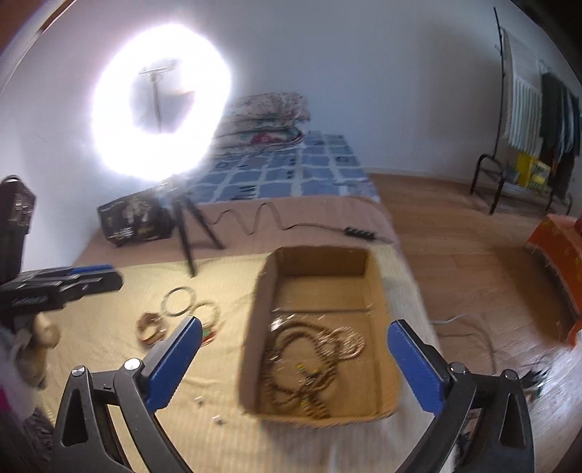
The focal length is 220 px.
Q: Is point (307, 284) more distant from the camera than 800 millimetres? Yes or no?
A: No
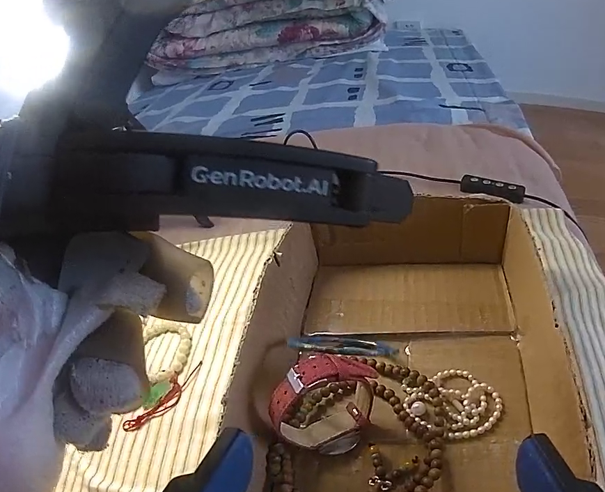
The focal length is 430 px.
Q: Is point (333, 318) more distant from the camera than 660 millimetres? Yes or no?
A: No
